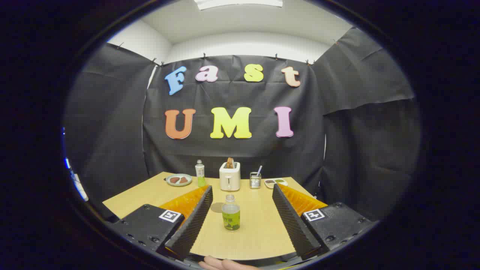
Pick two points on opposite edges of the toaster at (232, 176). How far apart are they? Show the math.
Physical span ≈ 12.9 cm
Edges: (219, 176), (240, 176)
Span in pixels = 240 - 219 = 21 px
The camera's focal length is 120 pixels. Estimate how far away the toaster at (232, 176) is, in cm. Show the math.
Distance = focal length × physical span / span in pixels = 120 × 12.9 / 21 = 73.7 cm
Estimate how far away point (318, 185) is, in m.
0.961
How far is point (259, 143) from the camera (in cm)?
100.7
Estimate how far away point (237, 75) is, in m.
1.048
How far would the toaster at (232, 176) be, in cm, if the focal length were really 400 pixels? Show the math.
Distance = focal length × physical span / span in pixels = 400 × 12.9 / 21 = 245.7 cm
